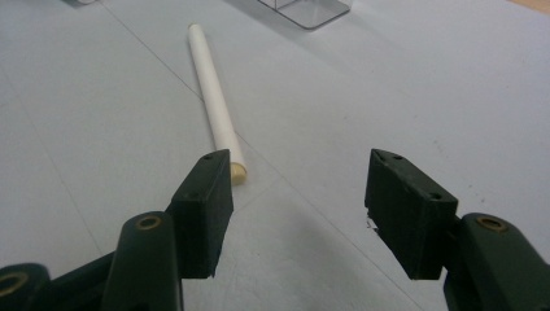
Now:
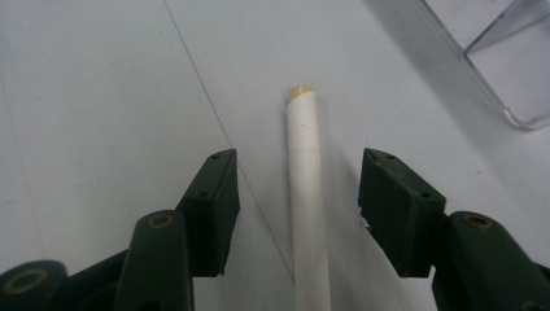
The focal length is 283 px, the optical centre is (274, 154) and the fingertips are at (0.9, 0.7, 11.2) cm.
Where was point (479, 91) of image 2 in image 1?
[287, 22]
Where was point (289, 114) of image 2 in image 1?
[189, 36]
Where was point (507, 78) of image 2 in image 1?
[299, 16]
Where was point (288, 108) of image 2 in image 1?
[188, 34]
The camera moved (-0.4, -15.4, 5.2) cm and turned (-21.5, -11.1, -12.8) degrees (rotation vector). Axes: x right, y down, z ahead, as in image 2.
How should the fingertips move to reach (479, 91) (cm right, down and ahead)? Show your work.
Match in image 1: (287, 22)
Lens distortion: small
With the camera's turn undone = (287, 22) rotated by (21.5, 11.1, 12.8) degrees = (412, -138)
Disparity in y = -138 - 91 = -229 px
Pixels from centre = -138 - 154 = -292 px
Depth = (focal length * move down - pixels from centre * move ahead) / disparity = (283 * (-15.4) - (-292) * 5.2) / (-229) = (-4358.2 - (-1518.4)) / (-229) = -2839.8 / (-229) = 12.4 cm
Right of the camera = (x - centre x) * depth / focal length = (479 - 274) * 12.4 / 283 = 9.0 cm
Down from the camera = (y - centre y) * depth / focal length = (91 - 154) * 12.4 / 283 = -2.8 cm
From the fingertips = (right, down, depth) - fingertips = (9.0, -2.8, 12.4) - (0.9, 0.7, 11.2) = (8.1, -3.5, 1.2) cm
If I closed now, would that point be between the fingertips? no
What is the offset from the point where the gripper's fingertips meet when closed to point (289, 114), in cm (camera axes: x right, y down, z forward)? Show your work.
Match in image 1: (189, 36)
Lens distortion: small
With the camera's turn undone = (189, 36) rotated by (21.5, 11.1, 12.8) degrees = (279, -128)
Disparity in y = -128 - 114 = -242 px
Pixels from centre = -128 - 154 = -282 px
Depth = (focal length * move down - pixels from centre * move ahead) / disparity = (283 * (-15.4) - (-282) * 5.2) / (-242) = (-4358.2 - (-1466.4)) / (-242) = -2891.8 / (-242) = 11.9 cm
Right of the camera = (x - centre x) * depth / focal length = (289 - 274) * 11.9 / 283 = 0.6 cm
Down from the camera = (y - centre y) * depth / focal length = (114 - 154) * 11.9 / 283 = -1.7 cm
From the fingertips = (right, down, depth) - fingertips = (0.6, -1.7, 11.9) - (0.9, 0.7, 11.2) = (-0.3, -2.4, 0.7) cm
If I closed now, would that point be between the fingertips? no
